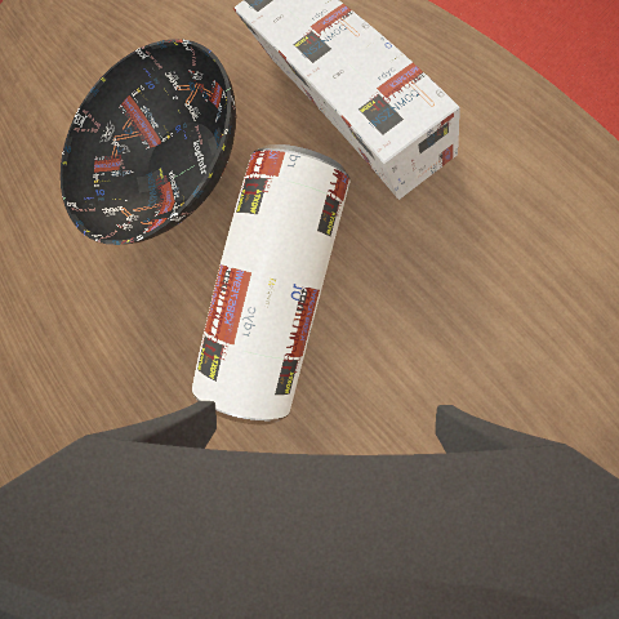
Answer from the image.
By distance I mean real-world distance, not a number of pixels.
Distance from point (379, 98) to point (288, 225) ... 7.0 cm
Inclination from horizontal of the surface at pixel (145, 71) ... 63°
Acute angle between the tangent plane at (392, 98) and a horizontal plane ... 0°
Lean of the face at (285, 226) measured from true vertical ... 65°
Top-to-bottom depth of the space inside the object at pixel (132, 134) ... 5.0 cm
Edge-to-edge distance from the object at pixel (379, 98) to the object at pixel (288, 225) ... 1.3 cm
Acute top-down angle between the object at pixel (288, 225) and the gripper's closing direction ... 76°
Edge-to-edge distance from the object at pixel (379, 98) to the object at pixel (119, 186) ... 2.5 cm
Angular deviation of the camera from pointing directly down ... 18°
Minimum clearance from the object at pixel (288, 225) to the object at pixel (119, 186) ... 1.2 cm
